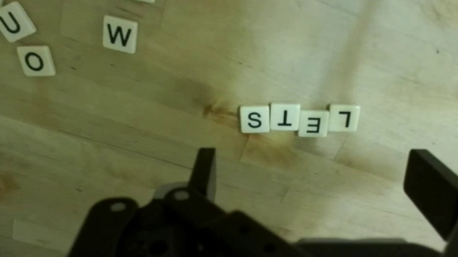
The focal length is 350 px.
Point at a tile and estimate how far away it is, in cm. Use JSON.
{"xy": [118, 28], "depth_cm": 20.4}
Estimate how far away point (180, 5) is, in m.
0.201
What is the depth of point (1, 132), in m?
0.246
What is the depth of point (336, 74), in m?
0.216
